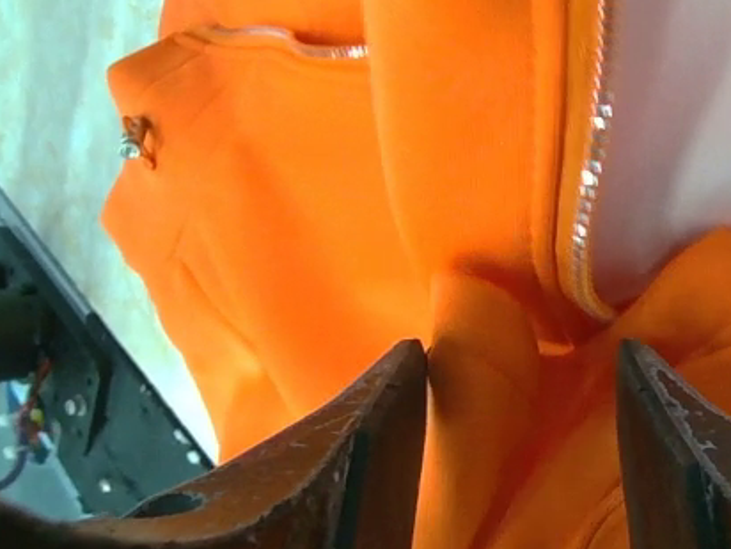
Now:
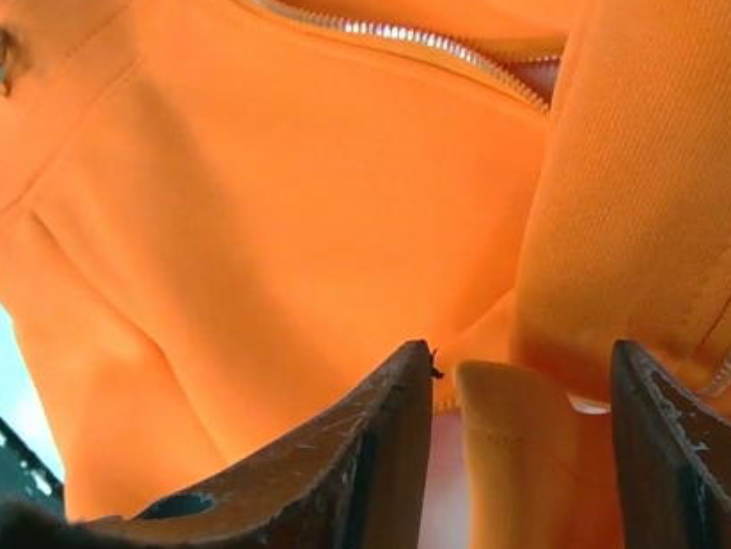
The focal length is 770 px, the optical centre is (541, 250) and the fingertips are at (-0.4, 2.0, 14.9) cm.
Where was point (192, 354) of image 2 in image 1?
[287, 364]
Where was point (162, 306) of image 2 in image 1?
[265, 325]
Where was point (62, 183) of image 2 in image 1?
[196, 234]
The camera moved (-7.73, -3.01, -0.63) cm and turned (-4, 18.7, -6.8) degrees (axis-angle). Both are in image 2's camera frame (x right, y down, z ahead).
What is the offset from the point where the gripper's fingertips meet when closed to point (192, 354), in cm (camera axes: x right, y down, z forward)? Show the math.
In image 1: (287, 364)
Lens distortion: small
Corrected for the turn = (287, 364) rotated by (4, -18.7, 6.8) degrees = (-46, 272)
Disparity in x = -46 - 192 = -238 px
Pixels from centre = -46 - 541 = -587 px
Depth = (focal length · move right - pixels from centre · move ahead) / disparity = (770 · (-7.73) - (-587) · (-0.63)) / (-238) = (-5952.1 - 369.81) / (-238) = -6321.91 / (-238) = 26.6 cm
Right of the camera = (x - centre x) · depth / focal length = (192 - 541) · 26.6 / 770 = -12.1 cm
Down from the camera = (y - centre y) · depth / focal length = (354 - 250) · 26.6 / 770 = 3.6 cm
Offset = (right, down, depth) - fingertips = (-12.1, 3.6, 26.6) - (-0.4, 2.0, 14.9) = (-11.7, 1.6, 11.7) cm
If I closed now, would that point be between the fingertips? no
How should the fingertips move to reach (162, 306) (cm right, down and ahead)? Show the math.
In image 1: (265, 325)
Lens distortion: small
Corrected for the turn = (265, 325) rotated by (4, -18.7, 6.8) degrees = (-73, 224)
Disparity in x = -73 - 162 = -235 px
Pixels from centre = -73 - 541 = -614 px
Depth = (focal length · move right - pixels from centre · move ahead) / disparity = (770 · (-7.73) - (-614) · (-0.63)) / (-235) = (-5952.1 - 386.82) / (-235) = -6338.92 / (-235) = 27.0 cm
Right of the camera = (x - centre x) · depth / focal length = (162 - 541) · 27.0 / 770 = -13.3 cm
Down from the camera = (y - centre y) · depth / focal length = (306 - 250) · 27.0 / 770 = 2.0 cm
Offset = (right, down, depth) - fingertips = (-13.3, 2.0, 27.0) - (-0.4, 2.0, 14.9) = (-12.9, 0.0, 12.1) cm
If I closed now, would that point be between the fingertips? no
